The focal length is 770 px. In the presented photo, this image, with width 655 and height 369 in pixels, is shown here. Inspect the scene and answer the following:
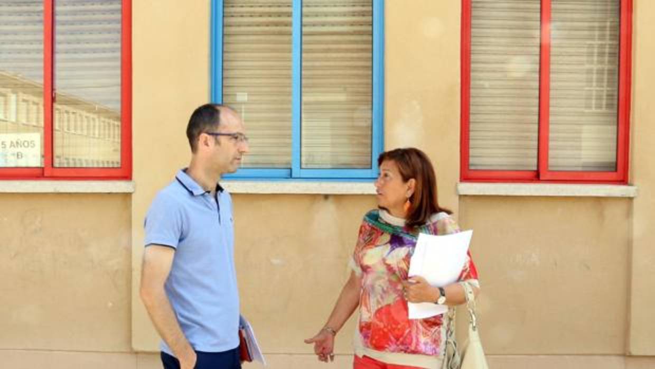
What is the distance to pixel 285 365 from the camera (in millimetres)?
5406

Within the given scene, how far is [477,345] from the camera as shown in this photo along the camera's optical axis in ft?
10.4

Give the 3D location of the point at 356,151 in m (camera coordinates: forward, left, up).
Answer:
(5.61, -0.21, 0.24)

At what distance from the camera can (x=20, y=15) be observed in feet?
18.9

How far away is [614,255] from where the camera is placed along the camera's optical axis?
17.7 feet

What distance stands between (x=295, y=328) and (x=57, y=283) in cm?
172

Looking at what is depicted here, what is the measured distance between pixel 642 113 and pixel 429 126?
148cm

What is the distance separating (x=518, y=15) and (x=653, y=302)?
225cm

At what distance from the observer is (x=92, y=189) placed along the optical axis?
541 cm

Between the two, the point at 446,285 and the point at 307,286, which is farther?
the point at 307,286

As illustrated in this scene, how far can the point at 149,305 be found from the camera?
9.14 ft

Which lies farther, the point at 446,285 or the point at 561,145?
the point at 561,145

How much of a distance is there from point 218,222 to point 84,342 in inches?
116

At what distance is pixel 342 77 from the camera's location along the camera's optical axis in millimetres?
5637

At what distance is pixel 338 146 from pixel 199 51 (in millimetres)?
1193

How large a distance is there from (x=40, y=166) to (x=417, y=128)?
279cm

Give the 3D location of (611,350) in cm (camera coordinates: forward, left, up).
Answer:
(546, -201, -117)

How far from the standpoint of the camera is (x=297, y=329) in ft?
17.8

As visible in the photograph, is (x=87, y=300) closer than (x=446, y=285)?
No

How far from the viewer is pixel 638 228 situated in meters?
5.34

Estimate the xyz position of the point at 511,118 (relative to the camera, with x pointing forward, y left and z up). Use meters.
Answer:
(5.65, -1.34, 0.48)
